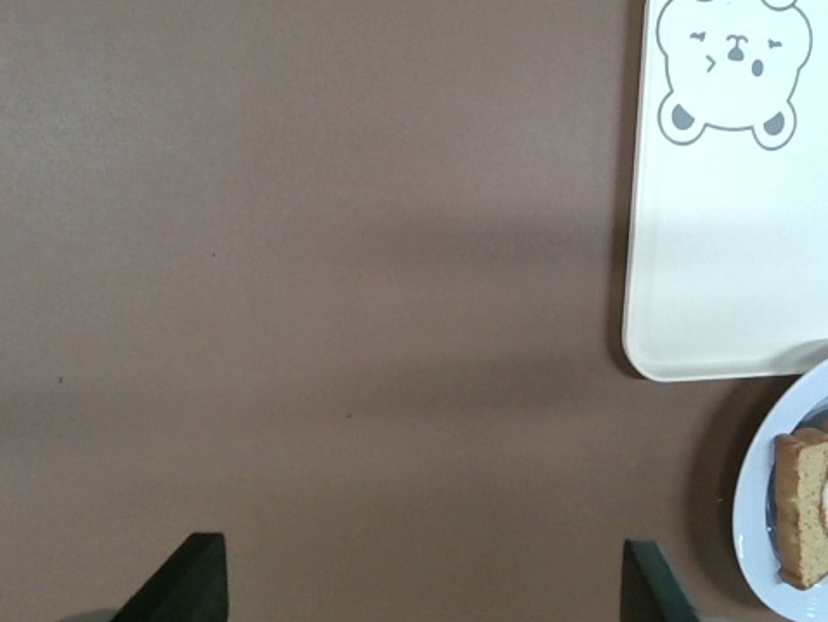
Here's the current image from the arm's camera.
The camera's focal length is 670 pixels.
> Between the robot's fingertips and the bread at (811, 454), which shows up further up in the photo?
In the photo, the bread at (811, 454) appears further up.
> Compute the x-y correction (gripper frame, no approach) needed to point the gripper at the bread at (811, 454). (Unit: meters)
To line the gripper up with the bread at (811, 454) in its own frame, it should move 0.241 m right and 0.054 m down.
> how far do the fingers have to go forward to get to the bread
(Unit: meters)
The axial distance from the jaws to the bread is 0.282 m.
